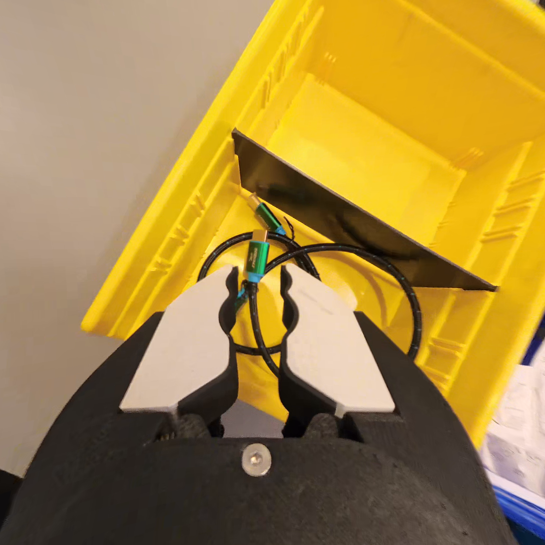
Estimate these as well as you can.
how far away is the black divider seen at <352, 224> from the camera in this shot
I'd estimate 185 mm.
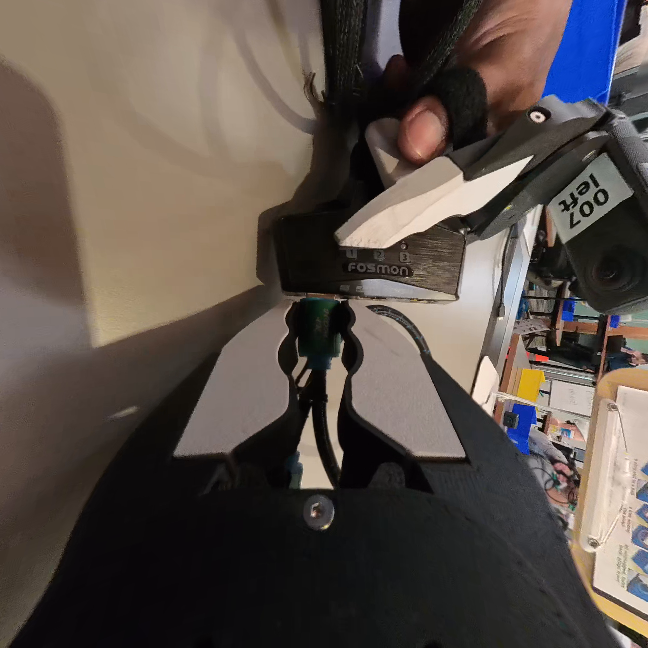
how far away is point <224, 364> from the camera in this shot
I'd estimate 90 mm.
